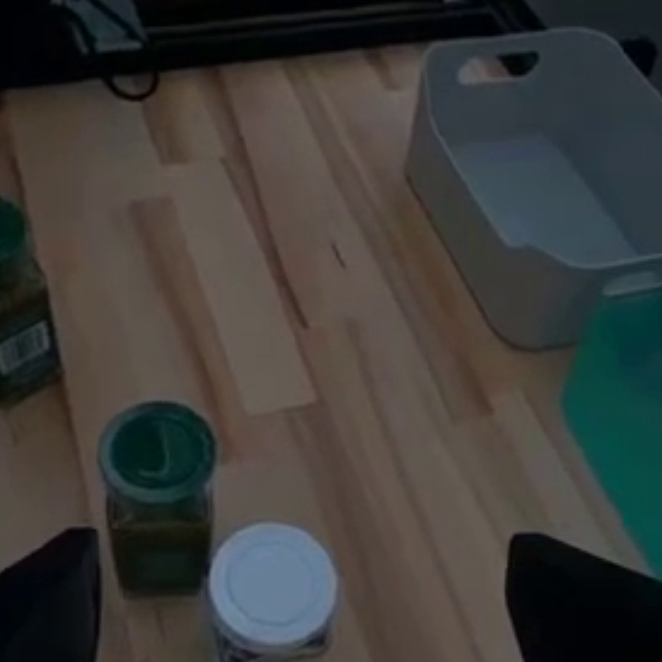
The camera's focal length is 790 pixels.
Input: For the log: distance between the white-topped jar near x=271, y=590 and the green-topped jar near x=158, y=438? Report lengths in cm. Roughly is fine.
Output: approx 7cm
Input: I'm about to grab the green-topped jar near x=158, y=438. How wide is it? Report lengths in cm. Roughly is fine.
Output: Around 4cm across.
